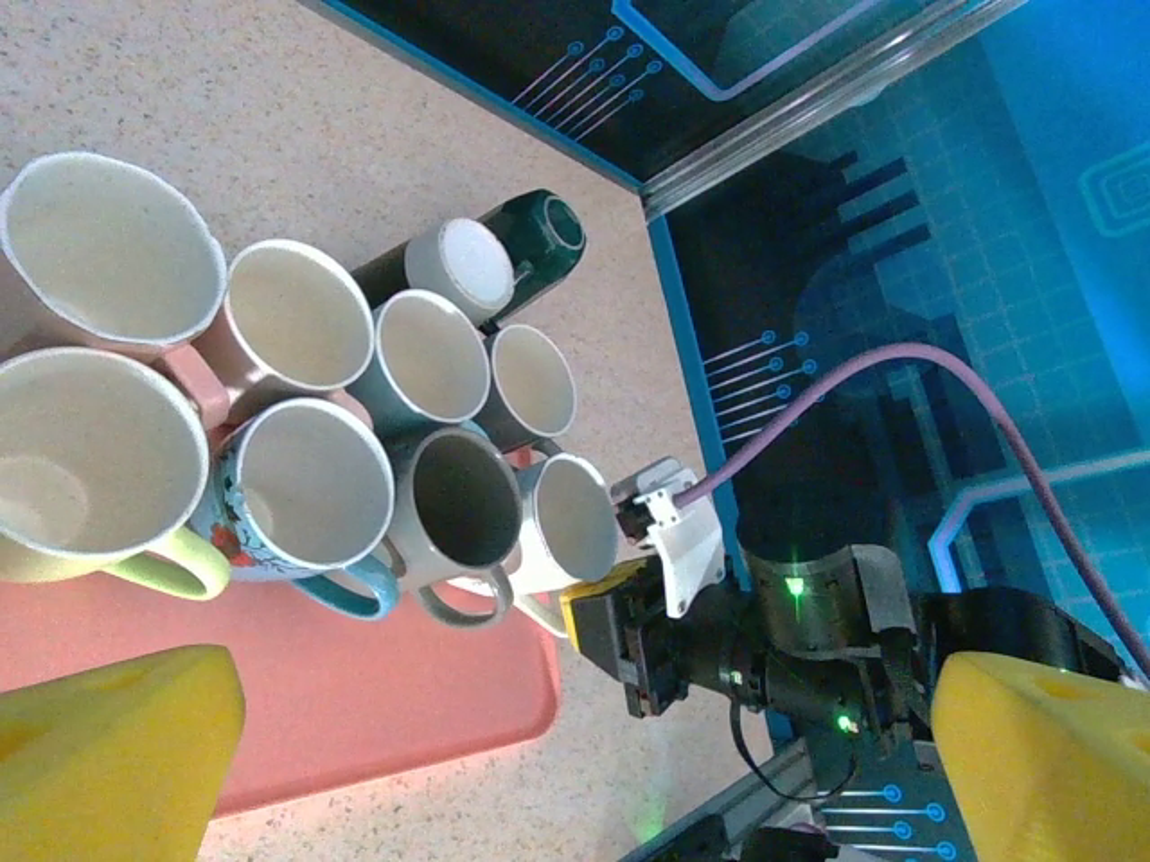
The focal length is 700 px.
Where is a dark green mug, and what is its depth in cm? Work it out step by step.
Location: (541, 234)
Edge pixels: (497, 207), (547, 290)
Span in the image = √((547 − 497)² + (290 − 207)²) = 97 px
True span ≈ 7.5 cm
Distance = focal length × true span / span in the image = 700 × 7.5 / 97 = 54.1 cm
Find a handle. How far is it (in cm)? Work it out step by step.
Location: (185, 367)
Edge pixels: (174, 351), (224, 419)
Span in the image = √((224 − 174)² + (419 − 351)²) = 84 px
True span ≈ 3.5 cm
Distance = focal length × true span / span in the image = 700 × 3.5 / 84 = 29.2 cm
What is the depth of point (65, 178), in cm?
27.5
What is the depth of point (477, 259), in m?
0.470
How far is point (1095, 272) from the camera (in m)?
0.667
